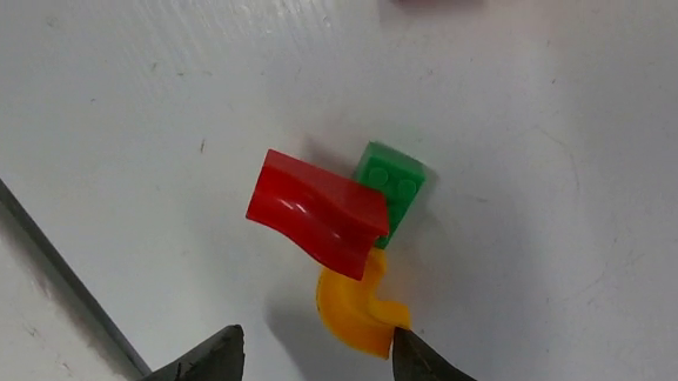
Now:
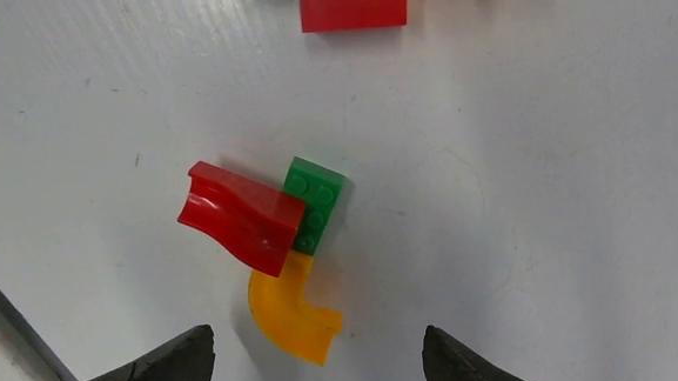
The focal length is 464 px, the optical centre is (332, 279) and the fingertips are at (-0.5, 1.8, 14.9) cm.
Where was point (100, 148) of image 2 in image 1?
[166, 134]
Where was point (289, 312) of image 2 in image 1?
[355, 307]
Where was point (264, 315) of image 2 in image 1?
[331, 311]
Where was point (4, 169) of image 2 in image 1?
[76, 157]
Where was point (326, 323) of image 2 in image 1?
[393, 319]
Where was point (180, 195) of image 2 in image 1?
[245, 182]
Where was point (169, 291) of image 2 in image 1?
[233, 280]
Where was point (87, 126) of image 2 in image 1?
[154, 112]
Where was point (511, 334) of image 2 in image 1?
[604, 337]
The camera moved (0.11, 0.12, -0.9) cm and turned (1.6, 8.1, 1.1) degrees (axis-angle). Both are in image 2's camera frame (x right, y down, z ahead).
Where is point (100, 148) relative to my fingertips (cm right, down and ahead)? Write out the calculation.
Match in image 1: (166, 134)
Lens distortion: small, but the point shifts too little to triangulate reliably
Estimated depth ≈ 13.7 cm
Right of the camera = (x - centre x) × depth / focal length = (100 - 332) × 13.7 / 464 = -6.8 cm
Down from the camera = (y - centre y) × depth / focal length = (148 - 279) × 13.7 / 464 = -3.9 cm
Offset = (right, down, depth) - fingertips = (-6.8, -3.9, 13.7) - (-0.5, 1.8, 14.9) = (-6.3, -5.7, -1.2) cm
Would the fingertips close on that exact spot? no
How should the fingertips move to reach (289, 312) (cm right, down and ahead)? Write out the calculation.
Match in image 1: (355, 307)
Lens distortion: small
Without the rotation = (355, 307) rotated by (-1.6, -8.1, -1.1) degrees = (290, 320)
Shift in y = 320 - 312 = 8 px, too small to triangulate
Estimated depth ≈ 14.9 cm
Right of the camera = (x - centre x) × depth / focal length = (289 - 332) × 14.9 / 464 = -1.4 cm
Down from the camera = (y - centre y) × depth / focal length = (312 - 279) × 14.9 / 464 = 1.1 cm
Offset = (right, down, depth) - fingertips = (-1.4, 1.1, 14.9) - (-0.5, 1.8, 14.9) = (-0.9, -0.7, 0.0) cm
Would the fingertips close on that exact spot? maybe
